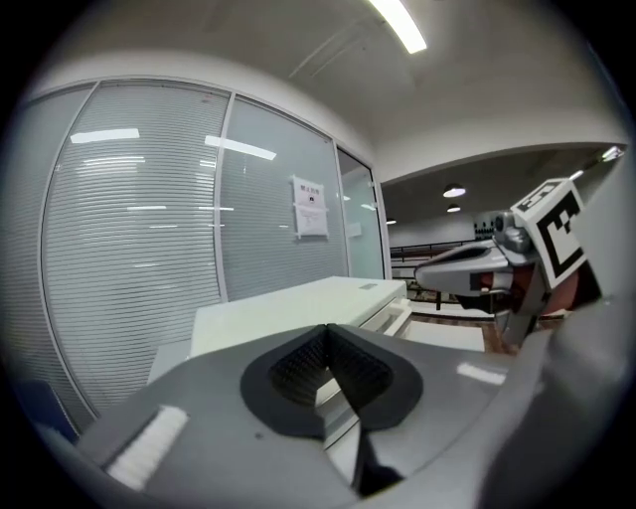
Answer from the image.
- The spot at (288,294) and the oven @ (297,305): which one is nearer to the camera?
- The oven @ (297,305).
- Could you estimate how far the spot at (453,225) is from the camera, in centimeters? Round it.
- Approx. 435 cm.
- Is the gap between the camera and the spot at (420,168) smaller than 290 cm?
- Yep.
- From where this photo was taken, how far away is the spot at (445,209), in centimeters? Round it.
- Approx. 448 cm.
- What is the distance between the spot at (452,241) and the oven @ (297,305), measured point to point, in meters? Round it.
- Approx. 6.56 m.
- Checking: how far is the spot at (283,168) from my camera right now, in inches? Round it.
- Approx. 39 in.
